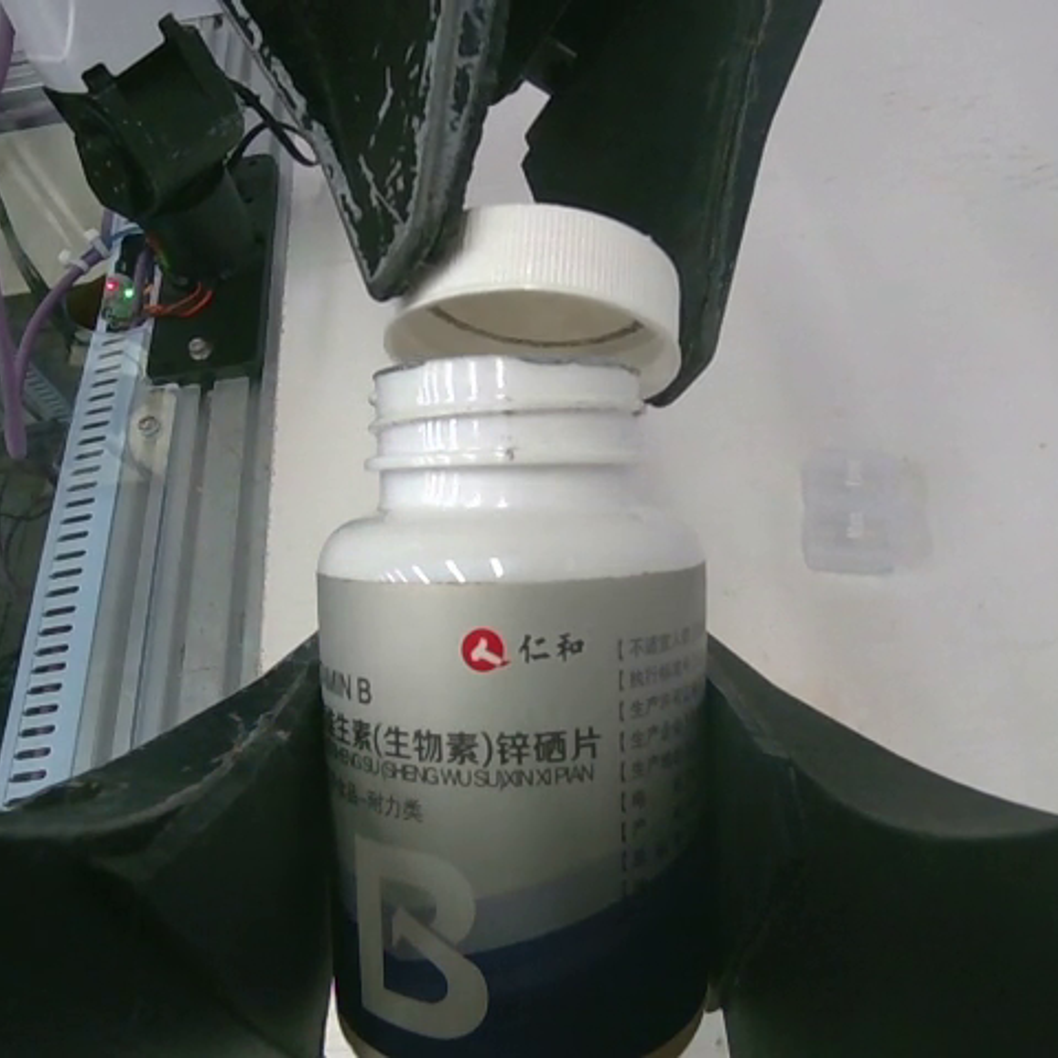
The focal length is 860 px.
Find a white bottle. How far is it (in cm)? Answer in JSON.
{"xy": [512, 616], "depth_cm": 9.0}
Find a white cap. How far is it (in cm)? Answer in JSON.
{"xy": [532, 281], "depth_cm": 9.8}
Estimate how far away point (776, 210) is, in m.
0.529
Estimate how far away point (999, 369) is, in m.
0.451
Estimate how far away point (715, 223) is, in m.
0.123
